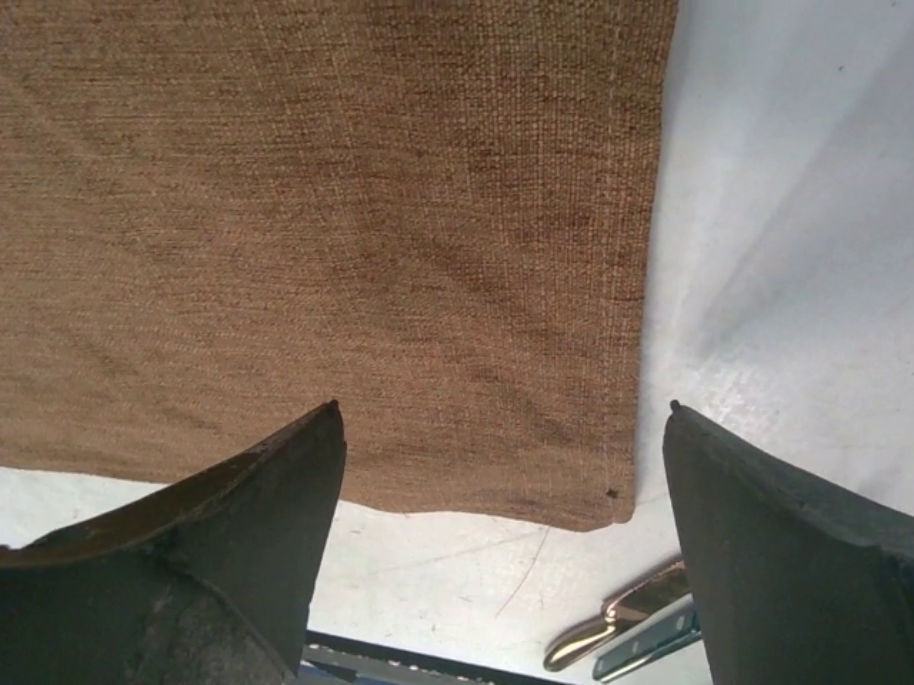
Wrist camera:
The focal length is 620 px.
how much left or right till im lined up with the brown-handled knife
Reply in plain English.
It's 0.065 m right.

how far till the fingertips are even with the cloth at <262, 207>
Reply in plain English.
0.024 m.

Left or right of the claw is the cloth at <262, 207>? Reply in plain English.
Left for the cloth at <262, 207>.

